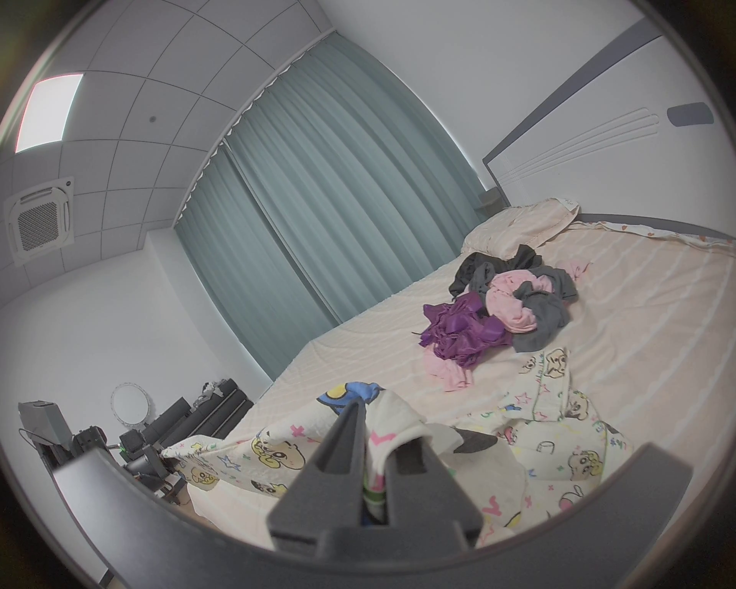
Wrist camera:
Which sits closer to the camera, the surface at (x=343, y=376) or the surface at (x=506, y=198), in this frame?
The surface at (x=343, y=376) is nearer the lens.

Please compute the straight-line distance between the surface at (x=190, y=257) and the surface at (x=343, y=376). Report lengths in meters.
Just about 3.0 m.

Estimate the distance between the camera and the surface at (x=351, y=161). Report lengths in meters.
Looks like 1.5 m.

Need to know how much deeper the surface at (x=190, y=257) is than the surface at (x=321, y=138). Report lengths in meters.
by 0.8 m

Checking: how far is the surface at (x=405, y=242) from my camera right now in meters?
1.6 m or so.

